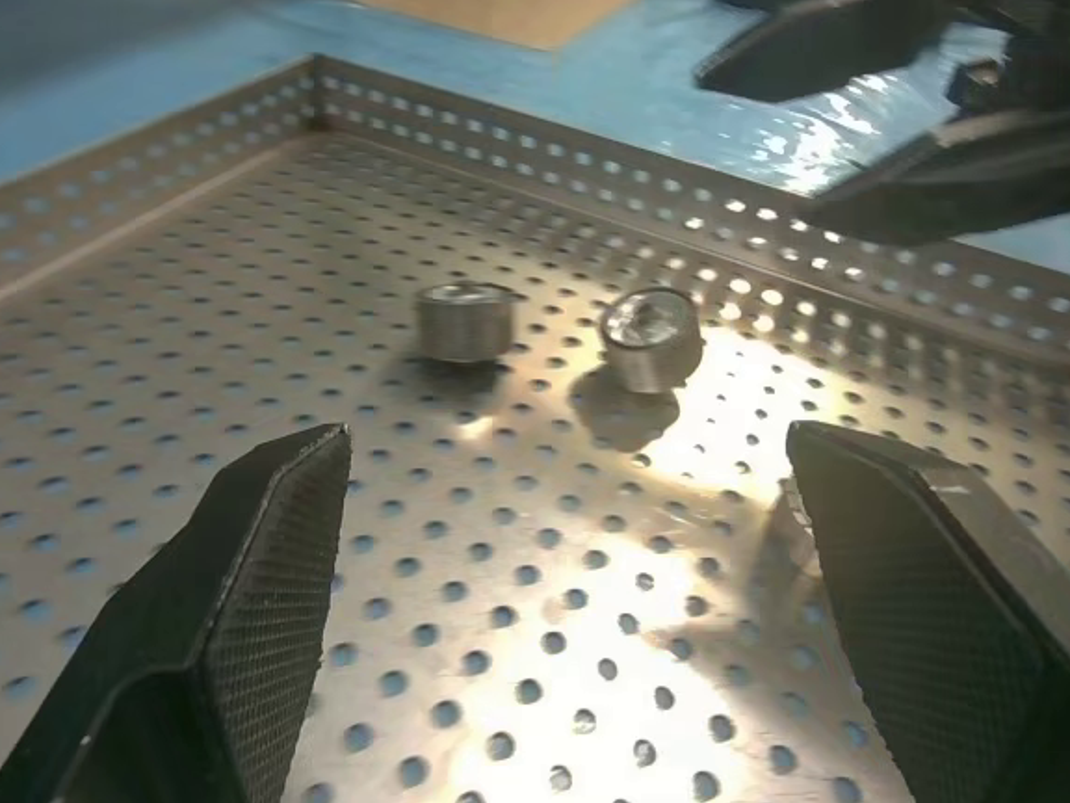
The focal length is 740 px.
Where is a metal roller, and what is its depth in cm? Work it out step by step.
Position in the image: (651, 337)
Endpoints: (642, 291), (662, 391)
Size in pixels = √((662 − 642)² + (391 − 291)²) = 102 px
Actual size ≈ 3.7 cm
Depth = focal length × actual size ÷ size in pixels = 740 × 3.7 ÷ 102 = 26.8 cm
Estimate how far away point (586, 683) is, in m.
0.181
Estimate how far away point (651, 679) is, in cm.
18.3
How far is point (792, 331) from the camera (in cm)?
29.3
